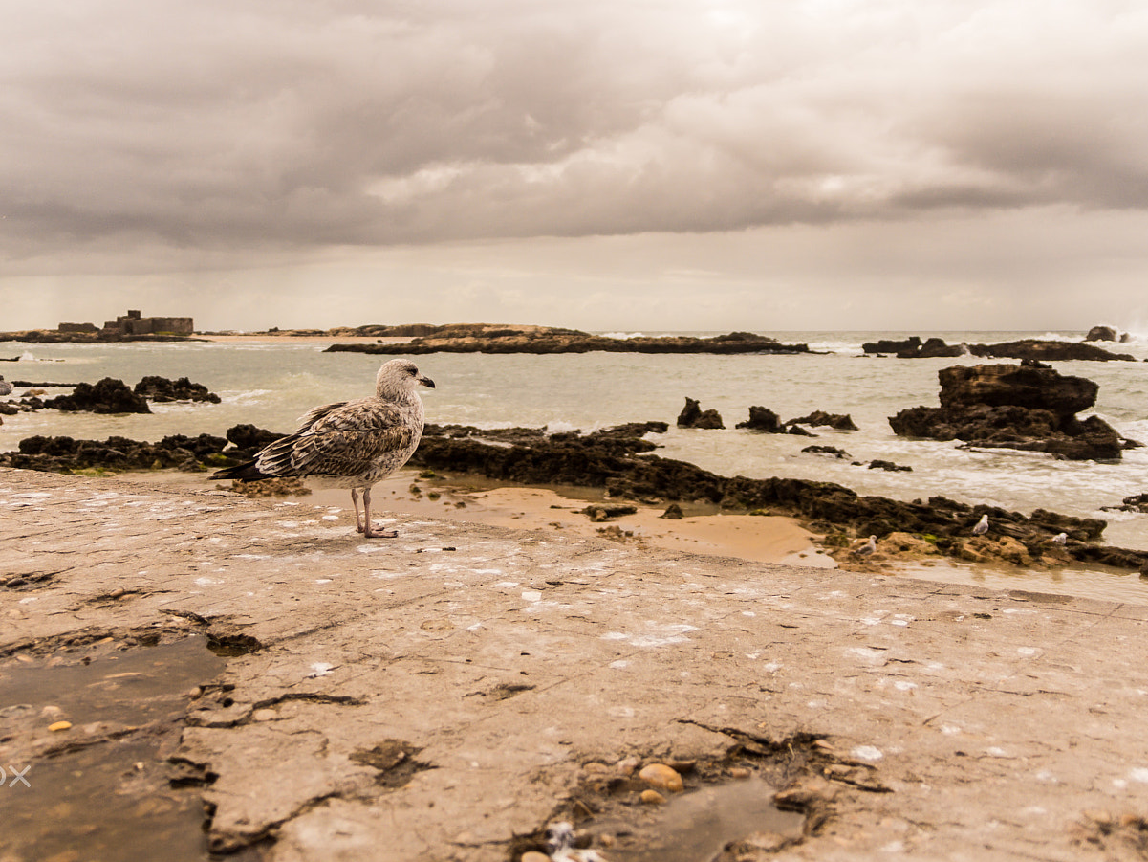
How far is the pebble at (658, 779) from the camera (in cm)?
233.2
